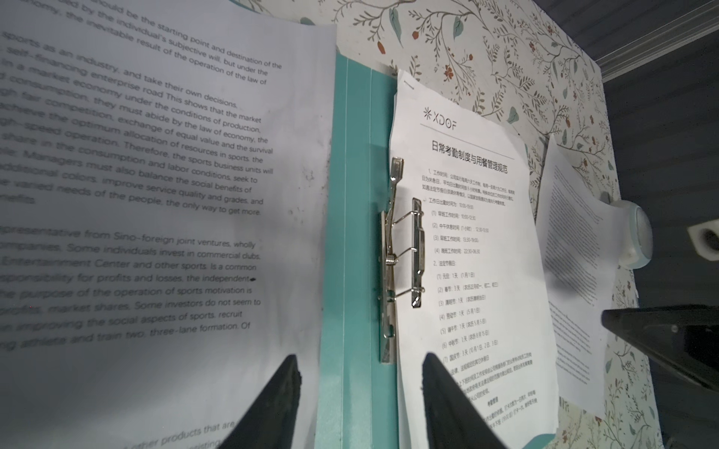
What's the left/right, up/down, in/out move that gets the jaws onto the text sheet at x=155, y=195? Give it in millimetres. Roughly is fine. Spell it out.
ninety-four millimetres left, forty-six millimetres up, fifty-one millimetres forward
